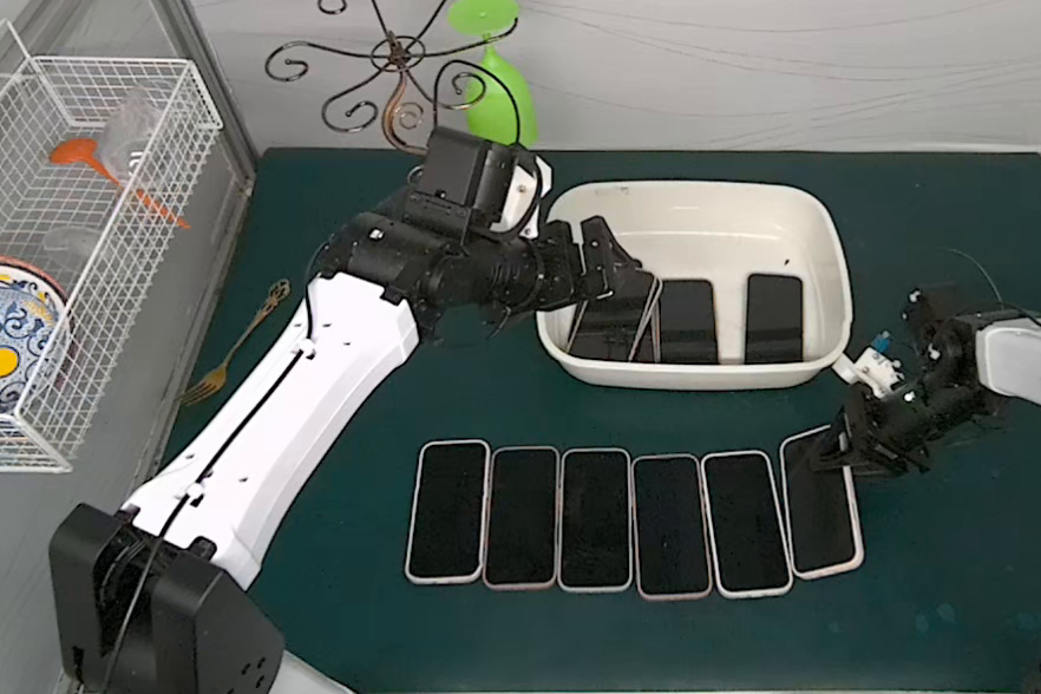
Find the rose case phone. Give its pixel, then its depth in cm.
(524, 486), 92.0 cm
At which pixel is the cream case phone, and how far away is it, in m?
(741, 502), 0.904 m
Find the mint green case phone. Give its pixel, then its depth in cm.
(594, 522), 89.0 cm
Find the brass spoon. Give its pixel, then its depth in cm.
(208, 382), 99.7 cm
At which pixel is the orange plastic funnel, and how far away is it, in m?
(78, 150), 0.799 m
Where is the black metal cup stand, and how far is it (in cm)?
(346, 111), 82.7 cm
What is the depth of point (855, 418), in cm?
84.7
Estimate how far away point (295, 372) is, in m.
0.491
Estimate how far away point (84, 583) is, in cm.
41.9
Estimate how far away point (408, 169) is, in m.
1.007
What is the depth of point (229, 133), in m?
1.192
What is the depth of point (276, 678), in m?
0.482
